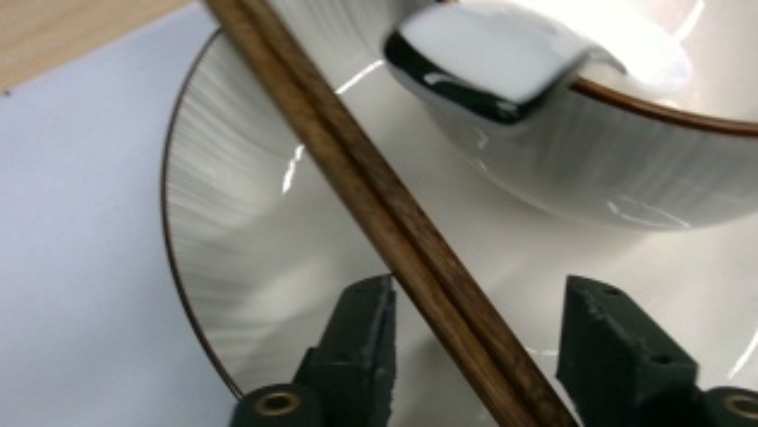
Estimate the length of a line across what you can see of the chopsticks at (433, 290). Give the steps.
Real size ≈ 1.1 cm
Edges: (414, 304), (463, 269)
Apparent size = sqrt((463 - 414)^2 + (304 - 269)^2) = 60 px
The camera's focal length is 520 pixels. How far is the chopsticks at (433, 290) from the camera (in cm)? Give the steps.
Distance = focal length * real size / apparent size = 520 * 1.1 / 60 = 9.5 cm
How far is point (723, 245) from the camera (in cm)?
14.5
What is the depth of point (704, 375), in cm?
12.9
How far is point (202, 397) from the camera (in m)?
0.126
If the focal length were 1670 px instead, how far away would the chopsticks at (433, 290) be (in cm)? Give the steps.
Distance = focal length * real size / apparent size = 1670 * 1.1 / 60 = 30.6 cm
